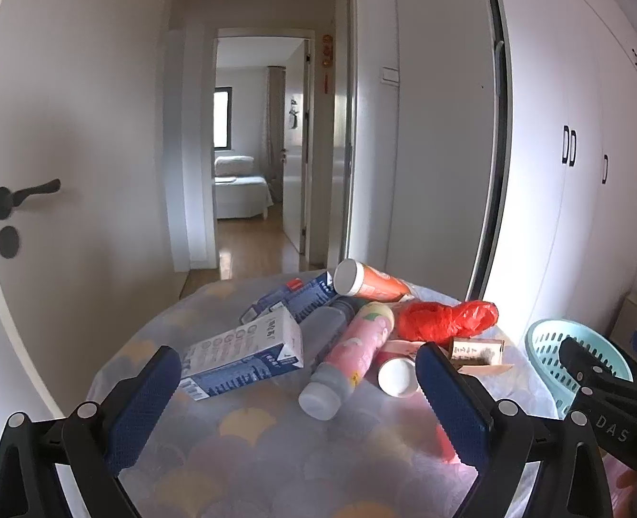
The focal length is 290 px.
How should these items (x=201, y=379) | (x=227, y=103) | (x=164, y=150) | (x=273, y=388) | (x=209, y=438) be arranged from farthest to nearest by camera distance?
(x=227, y=103), (x=164, y=150), (x=273, y=388), (x=201, y=379), (x=209, y=438)

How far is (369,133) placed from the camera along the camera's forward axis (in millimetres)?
1074

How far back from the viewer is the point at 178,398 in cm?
25.6

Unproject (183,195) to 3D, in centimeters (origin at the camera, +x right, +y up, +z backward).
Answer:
(-106.1, 50.8, -211.4)

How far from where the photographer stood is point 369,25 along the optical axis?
2.930 feet

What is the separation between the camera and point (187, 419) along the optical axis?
0.763 feet

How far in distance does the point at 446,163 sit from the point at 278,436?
868 millimetres

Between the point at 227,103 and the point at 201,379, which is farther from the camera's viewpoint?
the point at 227,103

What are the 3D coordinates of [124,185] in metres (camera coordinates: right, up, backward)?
(-0.577, 0.226, -0.719)

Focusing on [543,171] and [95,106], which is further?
[543,171]

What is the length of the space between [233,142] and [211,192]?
3103 mm

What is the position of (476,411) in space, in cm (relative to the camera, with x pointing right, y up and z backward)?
(4.6, -4.2, -6.6)

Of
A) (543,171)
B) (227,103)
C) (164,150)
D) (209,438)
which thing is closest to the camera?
(209,438)

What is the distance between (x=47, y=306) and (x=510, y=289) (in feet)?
3.656

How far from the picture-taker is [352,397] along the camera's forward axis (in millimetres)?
281

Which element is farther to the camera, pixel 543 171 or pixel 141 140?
pixel 141 140

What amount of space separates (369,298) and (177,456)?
285 millimetres

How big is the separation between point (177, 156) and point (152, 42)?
54.14 inches

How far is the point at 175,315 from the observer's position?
15.10 inches

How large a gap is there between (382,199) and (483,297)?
62.7 centimetres

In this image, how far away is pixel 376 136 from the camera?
1.083 metres

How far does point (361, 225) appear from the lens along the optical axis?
120.7cm

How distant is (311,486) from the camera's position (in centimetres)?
18.4
